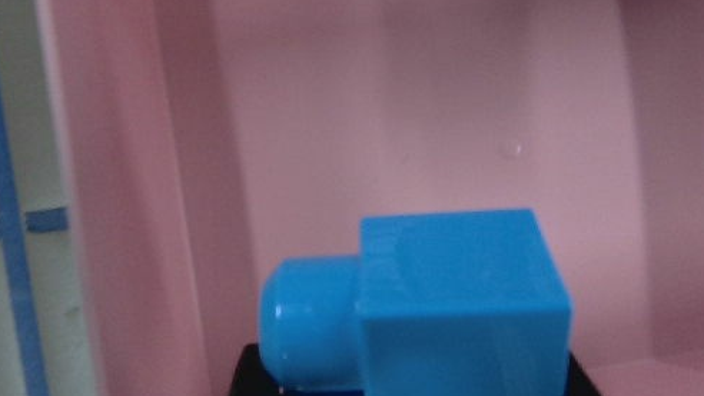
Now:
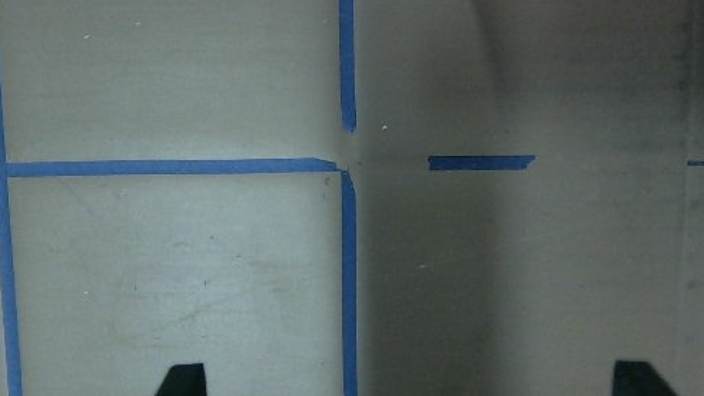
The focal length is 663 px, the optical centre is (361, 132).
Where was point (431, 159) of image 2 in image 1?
out of view
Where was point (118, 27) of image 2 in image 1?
out of view
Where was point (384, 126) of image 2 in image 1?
out of view
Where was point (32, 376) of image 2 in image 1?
out of view
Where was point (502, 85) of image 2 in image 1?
out of view
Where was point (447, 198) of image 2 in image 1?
out of view
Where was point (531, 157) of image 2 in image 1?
out of view
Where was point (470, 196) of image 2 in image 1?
out of view
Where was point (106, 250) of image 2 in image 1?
out of view
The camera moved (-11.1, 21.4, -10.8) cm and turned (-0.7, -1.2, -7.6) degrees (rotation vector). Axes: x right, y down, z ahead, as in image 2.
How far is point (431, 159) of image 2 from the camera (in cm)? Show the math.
In image 1: out of view, so can't triangulate
Estimated depth ≈ 46.4 cm
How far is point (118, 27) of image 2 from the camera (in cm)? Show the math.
In image 1: out of view, so can't triangulate
Estimated depth ≈ 44.9 cm
